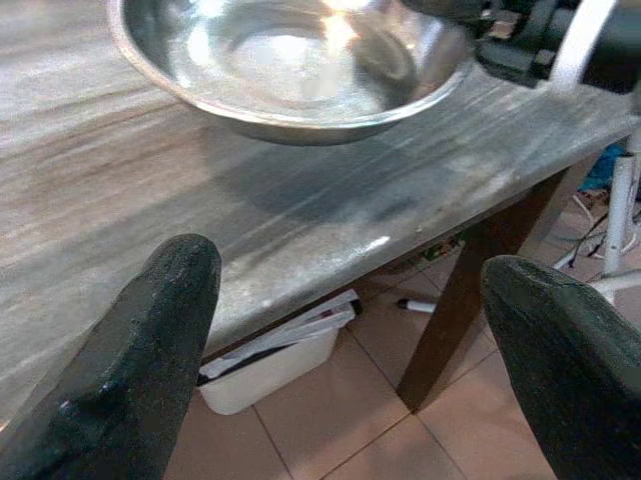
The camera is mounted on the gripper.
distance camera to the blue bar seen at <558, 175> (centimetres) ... not in frame
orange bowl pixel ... not in view
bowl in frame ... yes
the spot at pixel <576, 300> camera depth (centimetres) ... 7.2
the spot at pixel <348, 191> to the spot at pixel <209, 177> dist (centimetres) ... 7.3
